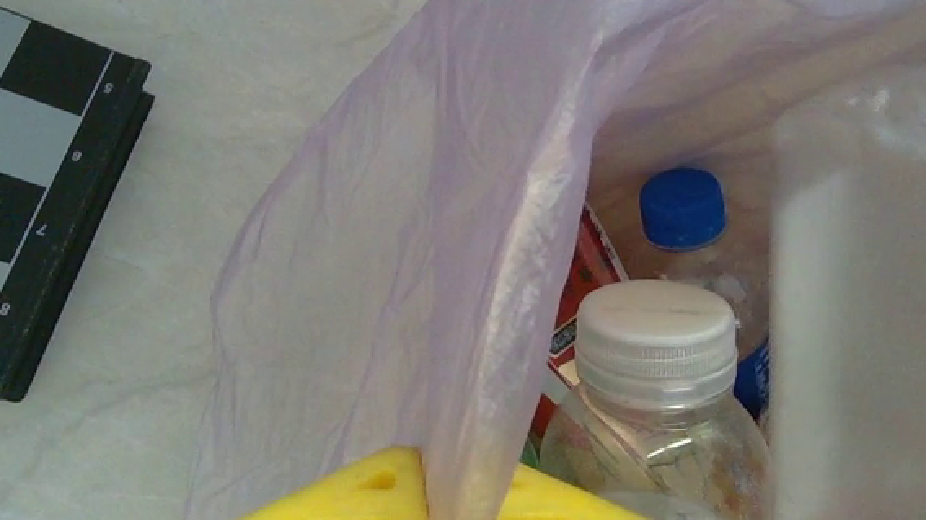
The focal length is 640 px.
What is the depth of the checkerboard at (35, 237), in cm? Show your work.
Actual size ~ 17.2 cm
Edge pixels: (35, 22), (35, 365)
Size in the image = 365 - 22 = 343 px
Distance = focal length * actual size / size in the image = 640 * 17.2 / 343 = 32.1 cm
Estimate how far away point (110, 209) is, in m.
0.350
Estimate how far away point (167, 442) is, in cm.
33.3
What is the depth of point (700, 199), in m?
0.236
